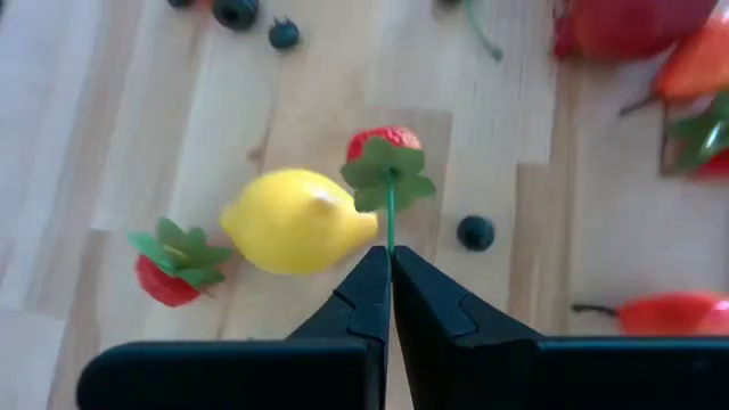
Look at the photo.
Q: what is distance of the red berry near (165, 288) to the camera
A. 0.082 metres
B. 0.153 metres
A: B.
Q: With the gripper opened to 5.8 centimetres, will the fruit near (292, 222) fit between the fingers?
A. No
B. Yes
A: B.
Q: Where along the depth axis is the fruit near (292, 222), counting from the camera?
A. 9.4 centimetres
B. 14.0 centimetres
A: B.
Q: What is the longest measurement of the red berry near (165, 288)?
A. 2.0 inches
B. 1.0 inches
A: B.
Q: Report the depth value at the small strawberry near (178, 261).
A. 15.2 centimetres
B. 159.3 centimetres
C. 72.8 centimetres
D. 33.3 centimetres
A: A.
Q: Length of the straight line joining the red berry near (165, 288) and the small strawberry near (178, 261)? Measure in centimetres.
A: 1.3 centimetres.
